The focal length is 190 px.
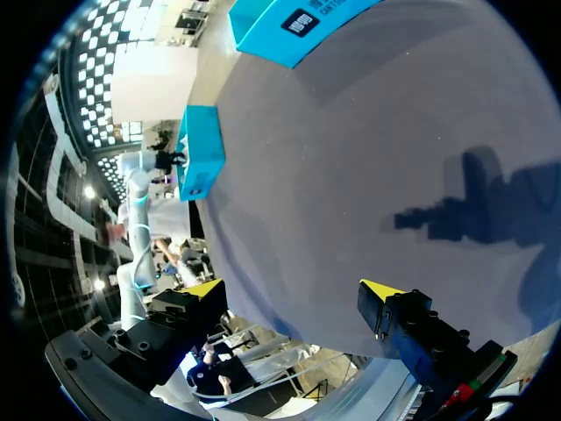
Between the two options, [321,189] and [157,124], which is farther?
[157,124]

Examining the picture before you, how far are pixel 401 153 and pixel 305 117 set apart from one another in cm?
19.9

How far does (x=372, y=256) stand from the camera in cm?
27.1

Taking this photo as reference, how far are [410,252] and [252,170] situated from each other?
0.424m

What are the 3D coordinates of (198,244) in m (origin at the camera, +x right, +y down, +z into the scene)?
(-2.330, 0.709, 4.100)

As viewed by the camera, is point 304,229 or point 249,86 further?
point 249,86

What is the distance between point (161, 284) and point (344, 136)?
587.0 centimetres

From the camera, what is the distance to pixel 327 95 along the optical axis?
27.6cm

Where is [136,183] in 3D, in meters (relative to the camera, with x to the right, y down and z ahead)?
(-0.670, -0.136, 0.569)

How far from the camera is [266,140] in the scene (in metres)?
0.426

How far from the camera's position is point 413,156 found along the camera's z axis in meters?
0.198

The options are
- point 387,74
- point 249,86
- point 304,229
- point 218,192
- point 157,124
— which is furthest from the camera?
point 157,124

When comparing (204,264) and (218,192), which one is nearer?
(218,192)

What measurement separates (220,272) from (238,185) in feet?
1.880

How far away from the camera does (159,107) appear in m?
4.099

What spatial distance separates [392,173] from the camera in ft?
0.743

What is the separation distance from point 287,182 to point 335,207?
131 millimetres

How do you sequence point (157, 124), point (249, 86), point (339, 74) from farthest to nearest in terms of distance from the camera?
point (157, 124) → point (249, 86) → point (339, 74)

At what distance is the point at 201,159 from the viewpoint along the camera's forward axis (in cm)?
56.1

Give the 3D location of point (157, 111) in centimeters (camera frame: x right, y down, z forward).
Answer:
(-454.1, -347.6, 418.8)

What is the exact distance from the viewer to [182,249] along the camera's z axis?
12.119 feet

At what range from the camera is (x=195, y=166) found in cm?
57.2

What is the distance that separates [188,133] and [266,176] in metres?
0.390
